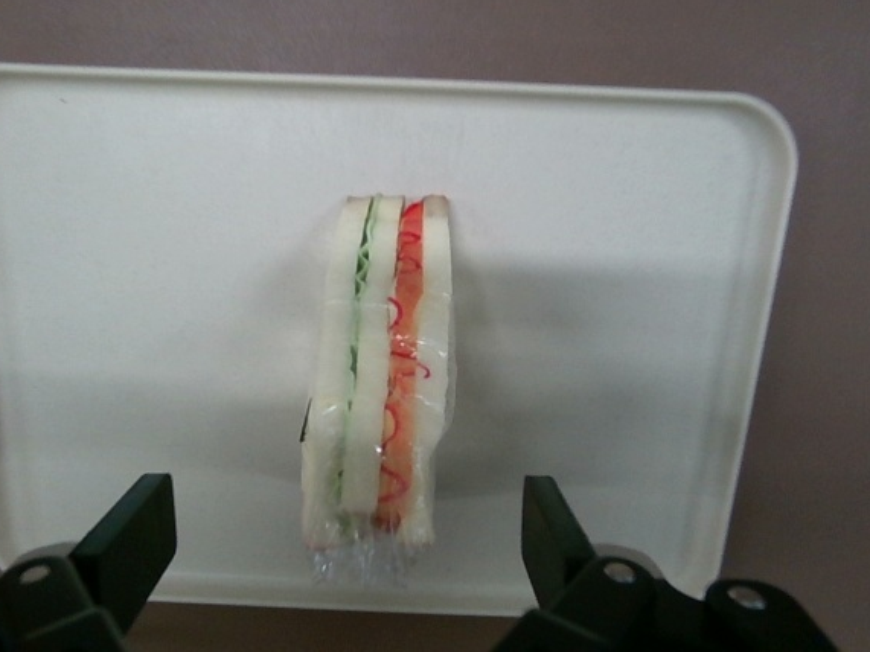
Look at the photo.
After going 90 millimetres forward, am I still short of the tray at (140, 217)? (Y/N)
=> Y
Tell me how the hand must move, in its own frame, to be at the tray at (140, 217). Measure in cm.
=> left: 10.6 centimetres, then up: 6.9 centimetres, then forward: 12.5 centimetres
